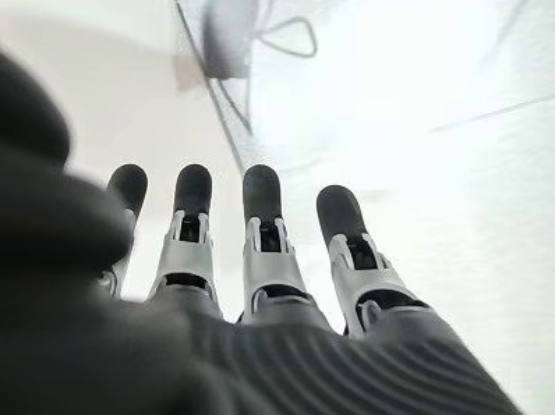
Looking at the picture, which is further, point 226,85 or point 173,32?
point 226,85

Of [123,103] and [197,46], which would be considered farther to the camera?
[197,46]

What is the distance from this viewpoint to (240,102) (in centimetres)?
57.2

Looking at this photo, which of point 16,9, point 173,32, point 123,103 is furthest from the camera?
point 173,32

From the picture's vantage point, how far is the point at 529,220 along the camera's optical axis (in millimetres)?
594

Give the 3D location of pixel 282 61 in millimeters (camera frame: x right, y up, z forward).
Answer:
(7, 195, 553)

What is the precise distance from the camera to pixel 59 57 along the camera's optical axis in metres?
0.232

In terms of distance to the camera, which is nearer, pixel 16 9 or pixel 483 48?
pixel 16 9

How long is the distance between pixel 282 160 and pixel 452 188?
21.4cm

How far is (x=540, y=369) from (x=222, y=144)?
51.8 centimetres

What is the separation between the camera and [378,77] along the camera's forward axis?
554 mm

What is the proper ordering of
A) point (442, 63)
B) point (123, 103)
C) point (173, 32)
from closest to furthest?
point (123, 103) → point (173, 32) → point (442, 63)

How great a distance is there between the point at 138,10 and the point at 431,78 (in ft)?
1.210

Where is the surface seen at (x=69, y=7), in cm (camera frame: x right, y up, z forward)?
(-14.1, 13.8, 25.3)

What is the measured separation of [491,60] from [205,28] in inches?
13.78

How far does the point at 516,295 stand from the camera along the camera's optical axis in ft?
2.042

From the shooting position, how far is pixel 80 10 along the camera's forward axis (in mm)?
265

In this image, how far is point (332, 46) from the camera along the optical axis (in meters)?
0.545

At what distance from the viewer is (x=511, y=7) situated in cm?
52.4

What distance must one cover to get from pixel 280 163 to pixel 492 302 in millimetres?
327

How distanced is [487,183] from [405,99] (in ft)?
0.475

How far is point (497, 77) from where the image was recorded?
54.7cm

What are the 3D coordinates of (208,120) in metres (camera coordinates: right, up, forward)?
(-0.077, 0.099, 0.459)
